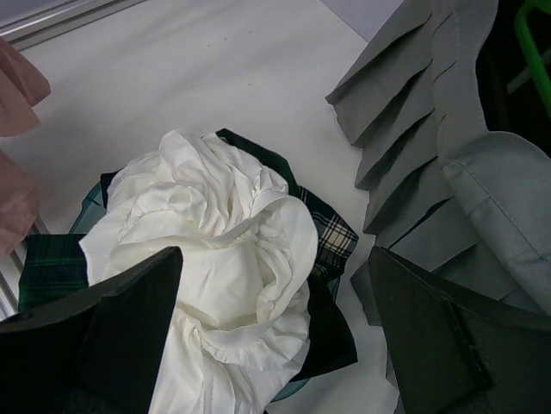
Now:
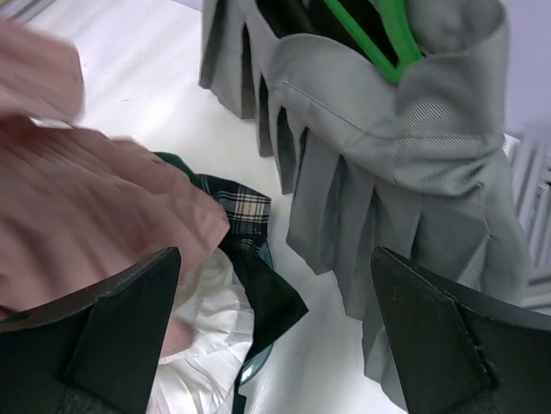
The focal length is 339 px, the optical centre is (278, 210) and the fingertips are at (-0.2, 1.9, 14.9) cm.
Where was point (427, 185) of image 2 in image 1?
out of view
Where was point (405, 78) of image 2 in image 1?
out of view
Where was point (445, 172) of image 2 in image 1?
out of view
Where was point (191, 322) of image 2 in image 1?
[259, 335]
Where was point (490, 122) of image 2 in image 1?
out of view
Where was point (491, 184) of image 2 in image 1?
out of view
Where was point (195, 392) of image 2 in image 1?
[239, 400]
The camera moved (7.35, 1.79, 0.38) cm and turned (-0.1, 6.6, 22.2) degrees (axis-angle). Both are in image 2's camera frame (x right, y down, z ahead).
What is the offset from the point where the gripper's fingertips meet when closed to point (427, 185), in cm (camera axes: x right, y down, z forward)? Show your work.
Match in image 1: out of view, so can't triangulate
Estimated depth: about 17.2 cm
Right of the camera = (x - centre x) * depth / focal length = (427 - 278) * 17.2 / 339 = 7.6 cm
Down from the camera = (y - centre y) * depth / focal length = (185 - 210) * 17.2 / 339 = -1.3 cm
From the fingertips = (right, down, depth) - fingertips = (7.6, -1.3, 17.2) - (-0.2, 1.9, 14.9) = (7.8, -3.2, 2.3) cm
Between the fingers? no
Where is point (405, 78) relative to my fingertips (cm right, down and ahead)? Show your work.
Match in image 1: out of view, so can't triangulate
Estimated depth: about 17.4 cm
Right of the camera = (x - centre x) * depth / focal length = (405 - 278) * 17.4 / 339 = 6.5 cm
Down from the camera = (y - centre y) * depth / focal length = (78 - 210) * 17.4 / 339 = -6.8 cm
From the fingertips = (right, down, depth) - fingertips = (6.5, -6.8, 17.4) - (-0.2, 1.9, 14.9) = (6.7, -8.7, 2.5) cm
Between the fingers? no
